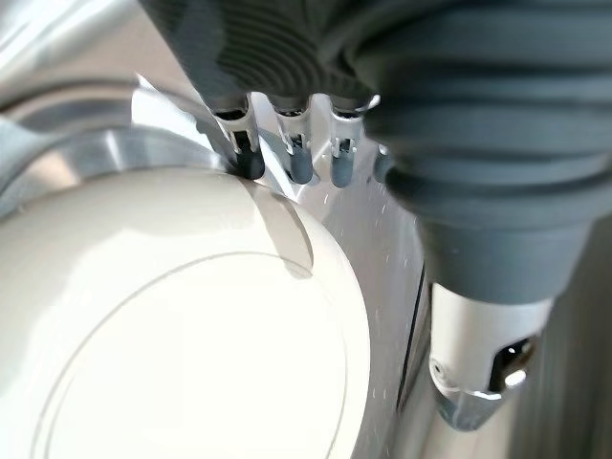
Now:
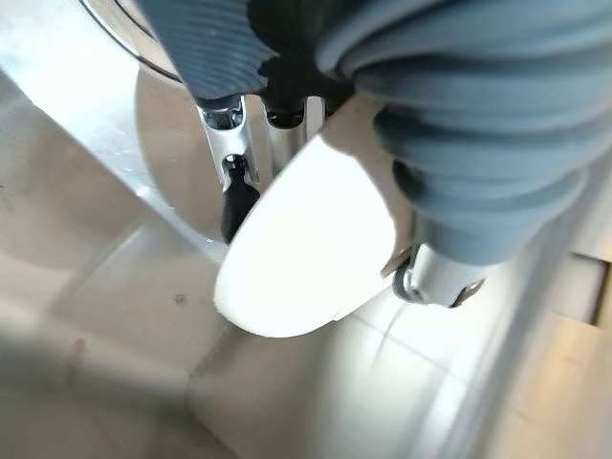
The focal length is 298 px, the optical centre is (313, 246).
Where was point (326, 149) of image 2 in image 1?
moved
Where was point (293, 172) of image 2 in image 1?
moved
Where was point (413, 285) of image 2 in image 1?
on the gripper
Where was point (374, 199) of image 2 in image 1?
moved
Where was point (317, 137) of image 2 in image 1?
moved
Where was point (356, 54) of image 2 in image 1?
on the gripper
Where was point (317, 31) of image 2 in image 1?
on the gripper
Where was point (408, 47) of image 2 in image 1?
on the gripper
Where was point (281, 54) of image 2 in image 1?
on the gripper
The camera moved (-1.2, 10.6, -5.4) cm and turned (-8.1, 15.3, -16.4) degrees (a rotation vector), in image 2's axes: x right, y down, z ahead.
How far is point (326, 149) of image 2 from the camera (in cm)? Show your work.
Match in image 1: it moved, so can't triangulate
Depth by eye: about 7.4 cm
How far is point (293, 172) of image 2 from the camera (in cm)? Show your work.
Match in image 1: it moved, so can't triangulate
Depth by eye: about 7.7 cm
